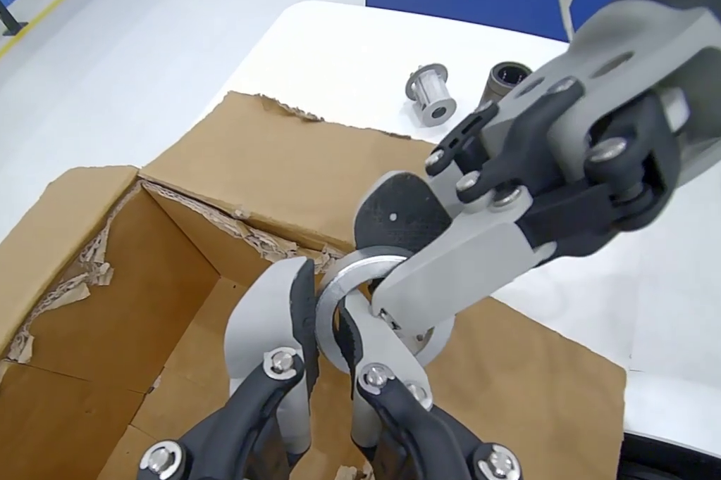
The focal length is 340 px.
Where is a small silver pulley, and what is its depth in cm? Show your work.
Position in the image: (430, 93)
Opposite edges: (422, 66), (438, 125)
Span in pixels = sqrt((438 - 422)**2 + (125 - 66)**2) = 61 px
True span ~ 7.7 cm
Depth = focal length * true span / span in pixels = 340 * 7.7 / 61 = 42.9 cm
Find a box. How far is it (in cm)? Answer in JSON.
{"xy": [63, 348], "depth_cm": 23.3}
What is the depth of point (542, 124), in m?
0.087
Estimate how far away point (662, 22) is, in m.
0.080
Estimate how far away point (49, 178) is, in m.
1.416
